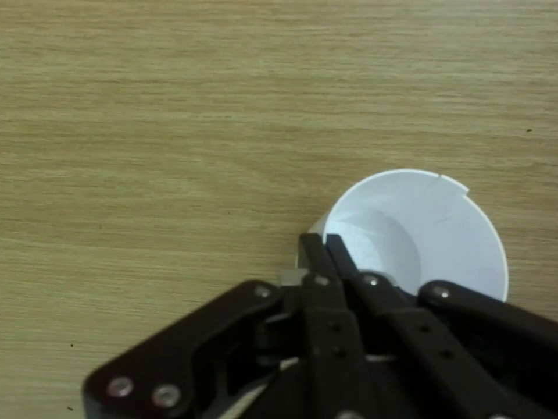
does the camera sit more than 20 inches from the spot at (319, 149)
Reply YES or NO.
NO
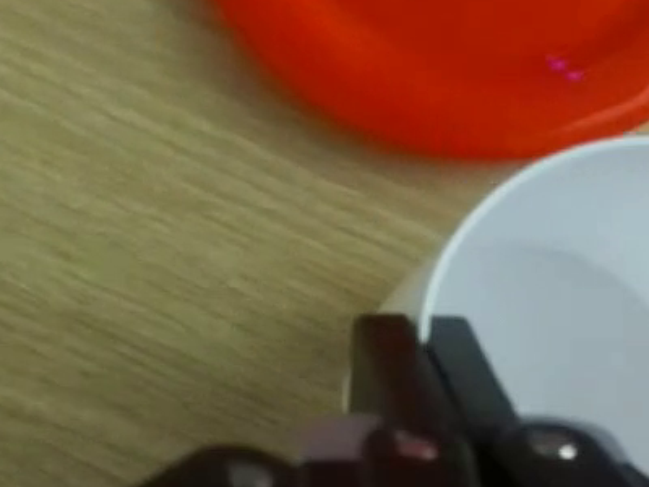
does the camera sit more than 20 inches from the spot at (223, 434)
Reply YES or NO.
NO
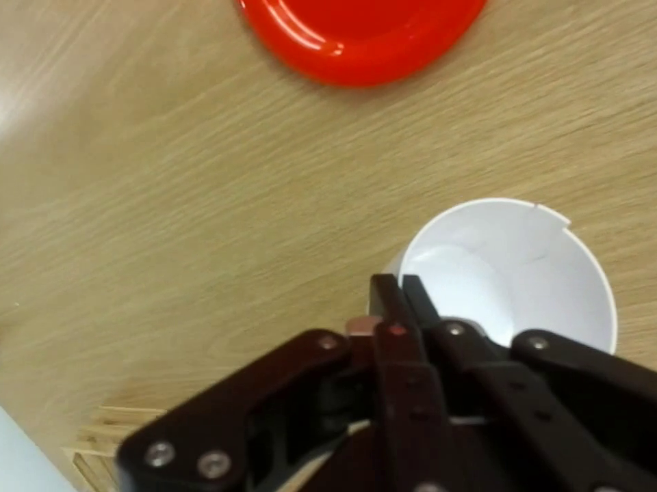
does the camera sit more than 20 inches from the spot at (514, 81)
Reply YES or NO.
NO
